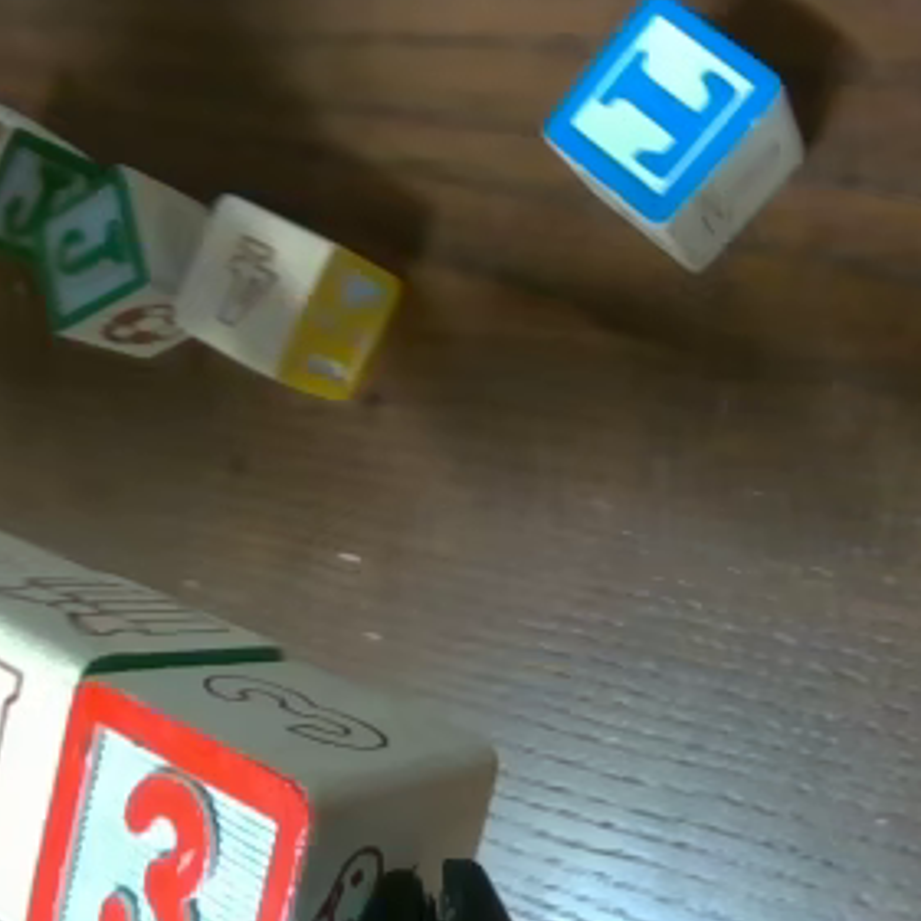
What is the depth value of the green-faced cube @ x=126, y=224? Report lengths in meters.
0.229 meters
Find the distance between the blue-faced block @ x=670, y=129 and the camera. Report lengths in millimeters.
175 millimeters
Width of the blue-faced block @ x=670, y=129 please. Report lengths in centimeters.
3.9 centimeters
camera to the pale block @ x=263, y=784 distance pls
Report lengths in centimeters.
8.4 centimeters
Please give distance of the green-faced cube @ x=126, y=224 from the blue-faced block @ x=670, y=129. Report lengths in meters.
0.117 meters
